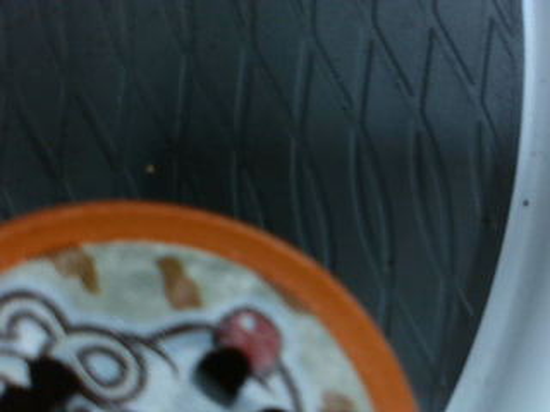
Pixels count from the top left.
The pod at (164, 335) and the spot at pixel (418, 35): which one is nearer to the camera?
pod at (164, 335)
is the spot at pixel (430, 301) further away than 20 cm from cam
No
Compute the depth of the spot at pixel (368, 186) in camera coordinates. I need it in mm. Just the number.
88
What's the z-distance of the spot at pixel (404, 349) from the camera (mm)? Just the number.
89
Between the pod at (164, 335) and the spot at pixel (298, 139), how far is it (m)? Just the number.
0.050
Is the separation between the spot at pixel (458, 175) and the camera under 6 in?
Yes
